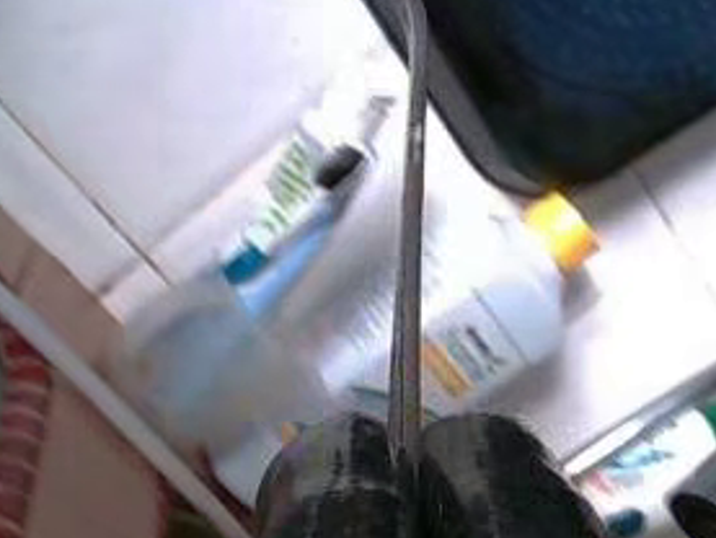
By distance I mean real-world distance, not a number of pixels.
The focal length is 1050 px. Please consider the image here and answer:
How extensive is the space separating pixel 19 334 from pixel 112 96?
14.4 centimetres

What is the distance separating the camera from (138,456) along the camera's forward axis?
0.453 meters

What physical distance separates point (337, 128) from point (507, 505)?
15.02 inches

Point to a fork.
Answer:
(409, 252)

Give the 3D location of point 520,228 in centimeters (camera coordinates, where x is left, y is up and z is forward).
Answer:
(-8.5, 2.0, 54.7)

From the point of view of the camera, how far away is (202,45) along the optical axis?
20.64 inches

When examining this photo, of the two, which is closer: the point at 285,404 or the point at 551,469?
the point at 551,469

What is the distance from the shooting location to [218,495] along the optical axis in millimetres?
507

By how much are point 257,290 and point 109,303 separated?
128mm

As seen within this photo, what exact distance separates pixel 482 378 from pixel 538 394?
99 mm

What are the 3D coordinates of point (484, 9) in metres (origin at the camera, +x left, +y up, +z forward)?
(-0.059, 0.121, 0.504)

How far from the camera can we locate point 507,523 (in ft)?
0.234

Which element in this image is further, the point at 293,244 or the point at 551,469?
the point at 293,244

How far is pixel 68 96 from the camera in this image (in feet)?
1.708

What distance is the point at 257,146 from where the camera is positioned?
54.5 centimetres

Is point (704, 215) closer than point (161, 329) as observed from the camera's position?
No

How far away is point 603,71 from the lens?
0.519 metres

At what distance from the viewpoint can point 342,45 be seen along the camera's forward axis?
1.760 feet
